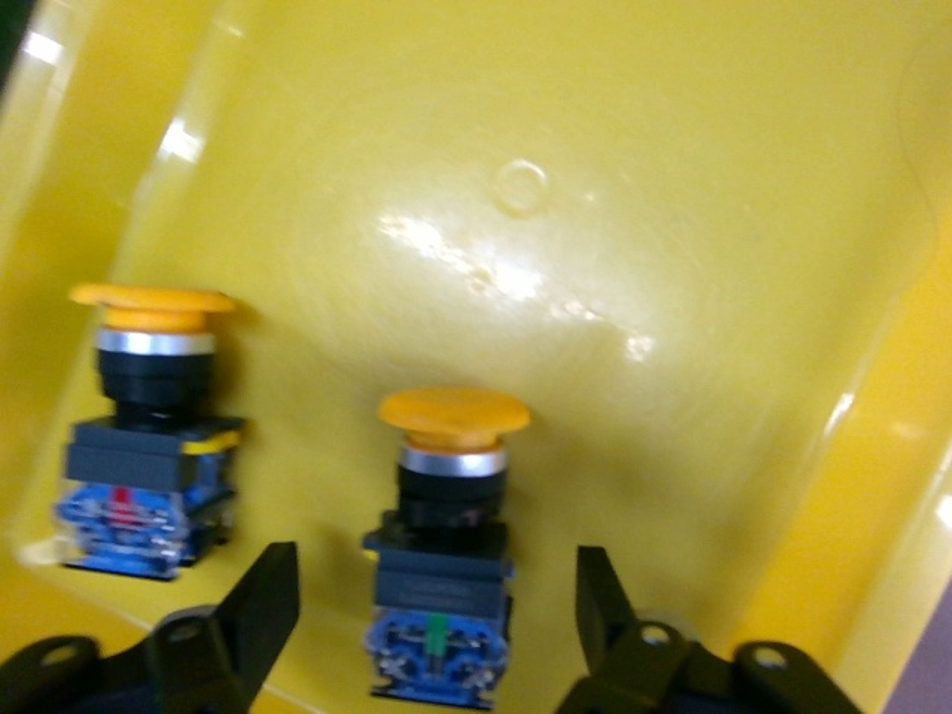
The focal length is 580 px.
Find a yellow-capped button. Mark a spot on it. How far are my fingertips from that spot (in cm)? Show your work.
Where the fingertips would meet: pixel (441, 569), depth ≈ 16.4 cm
Yellow-capped button: pixel (444, 420), depth ≈ 14.1 cm
Ahead = object depth - fingertip depth = 14.1 - 16.4 = -2.3 cm
Right of the fingertips ≈ 0.2 cm
Down from the fingertips ≈ -4.5 cm
Total distance = √(ahead² + right² + down²) = √((-2.3)² + 0.2² + (-4.5)²) = 5.1 cm
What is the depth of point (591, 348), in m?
0.165
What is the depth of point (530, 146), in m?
0.165
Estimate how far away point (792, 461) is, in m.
0.160
